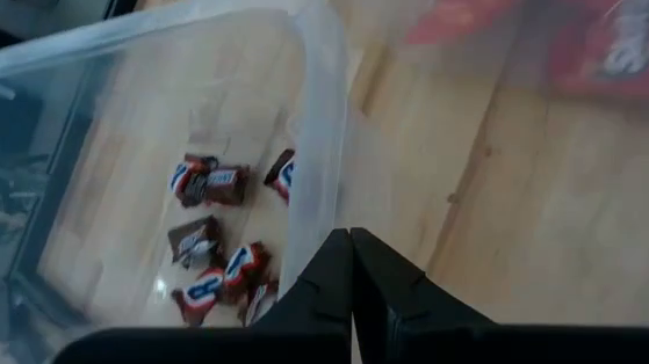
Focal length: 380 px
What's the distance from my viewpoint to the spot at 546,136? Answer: About 21.5cm.
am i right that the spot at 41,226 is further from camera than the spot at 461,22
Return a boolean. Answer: True
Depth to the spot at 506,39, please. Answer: About 23.4cm.
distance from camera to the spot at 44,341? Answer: About 36.5cm.
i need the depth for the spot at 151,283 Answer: About 32.5cm.
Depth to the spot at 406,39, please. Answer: About 26.2cm.
